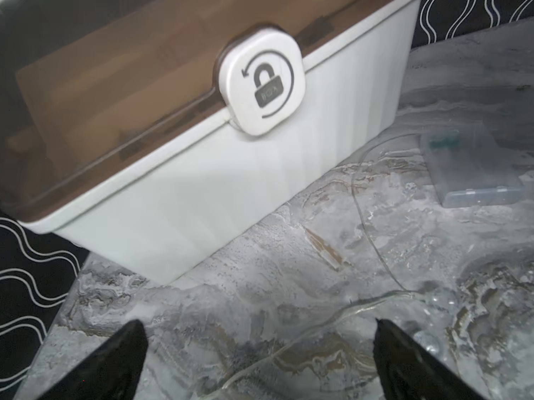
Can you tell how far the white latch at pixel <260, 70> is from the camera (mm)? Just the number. 131
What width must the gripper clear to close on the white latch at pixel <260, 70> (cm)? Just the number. 5.1
